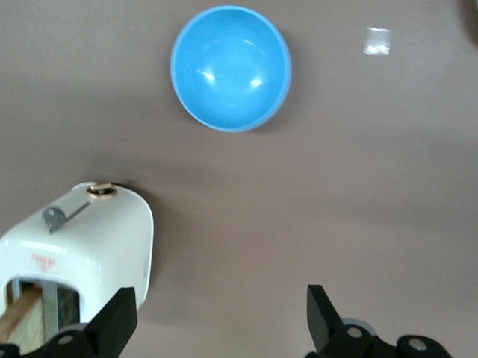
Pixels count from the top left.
**How much is the width of the blue bowl at column 229, row 67?**
roughly 5.4 inches

